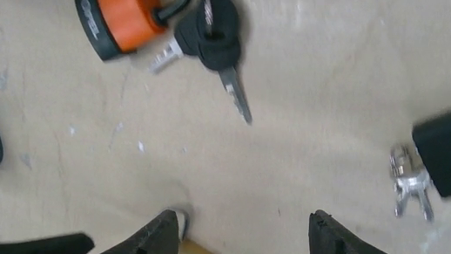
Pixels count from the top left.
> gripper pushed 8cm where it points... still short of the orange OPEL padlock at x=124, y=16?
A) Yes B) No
A
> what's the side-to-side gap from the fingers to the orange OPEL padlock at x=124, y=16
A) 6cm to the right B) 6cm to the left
B
